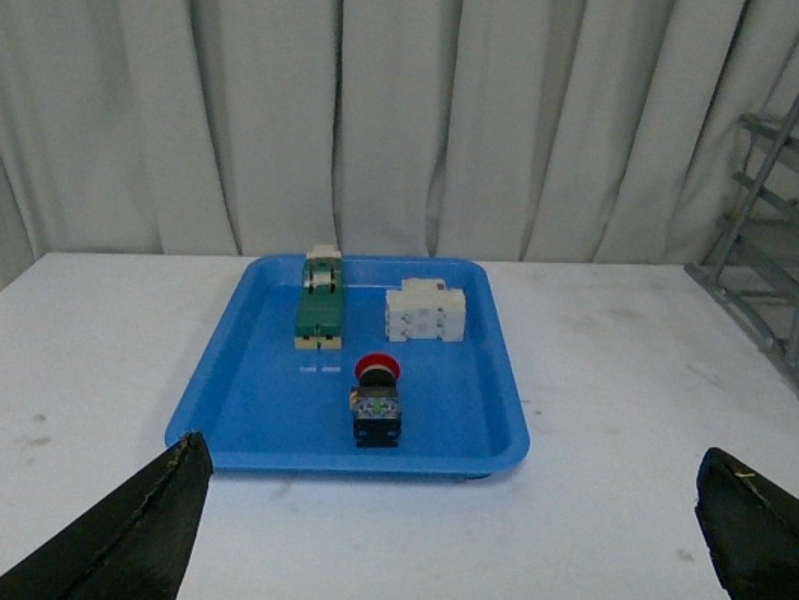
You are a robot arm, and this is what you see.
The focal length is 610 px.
Operator: Which way is the button, left or right of the gripper jaws? Tell me briefly.
Robot: Easy: left.
Operator: How much more forward travel do the fingers need to be level with the button? Tell me briefly.
Robot: Around 11.5 inches to go.
